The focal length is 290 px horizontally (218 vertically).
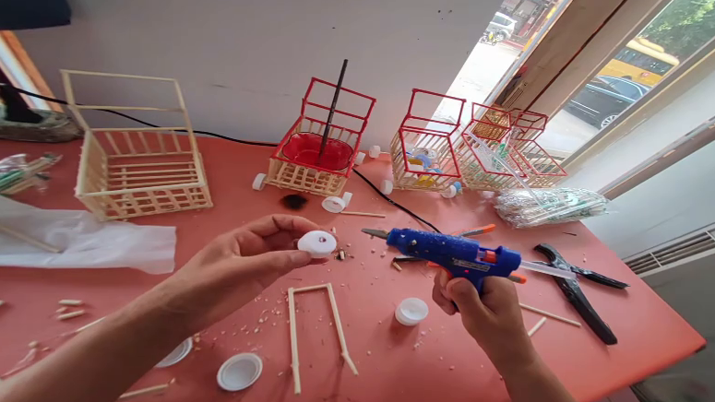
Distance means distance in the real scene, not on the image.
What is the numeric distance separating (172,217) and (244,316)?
0.600ft

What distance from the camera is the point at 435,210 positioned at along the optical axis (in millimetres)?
485

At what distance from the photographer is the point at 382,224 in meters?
0.433

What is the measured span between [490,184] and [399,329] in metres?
0.365

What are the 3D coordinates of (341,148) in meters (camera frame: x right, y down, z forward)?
(-0.023, -0.107, 0.461)

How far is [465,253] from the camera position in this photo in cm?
21.0

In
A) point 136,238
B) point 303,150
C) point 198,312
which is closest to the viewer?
point 198,312

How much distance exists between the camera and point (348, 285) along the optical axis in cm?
35.0

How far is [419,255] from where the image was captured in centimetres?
22.3

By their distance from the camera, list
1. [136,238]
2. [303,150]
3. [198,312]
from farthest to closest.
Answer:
[303,150] → [136,238] → [198,312]

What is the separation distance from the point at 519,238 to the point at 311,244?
0.385 m

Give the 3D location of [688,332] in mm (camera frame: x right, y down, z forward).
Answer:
(508, 270, 382)

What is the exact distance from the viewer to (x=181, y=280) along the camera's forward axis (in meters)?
0.226

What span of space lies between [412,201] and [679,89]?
987 millimetres

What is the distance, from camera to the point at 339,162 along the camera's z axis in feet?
1.503

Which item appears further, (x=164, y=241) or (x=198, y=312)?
(x=164, y=241)

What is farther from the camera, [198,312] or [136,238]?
[136,238]

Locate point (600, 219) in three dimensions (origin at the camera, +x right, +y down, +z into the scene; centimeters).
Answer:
(53.4, 5.6, 57.6)

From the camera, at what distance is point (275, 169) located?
0.412 meters

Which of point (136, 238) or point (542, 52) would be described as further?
point (542, 52)

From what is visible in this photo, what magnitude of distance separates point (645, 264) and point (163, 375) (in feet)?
2.518

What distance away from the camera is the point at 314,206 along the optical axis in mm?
439

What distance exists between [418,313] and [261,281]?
0.173m
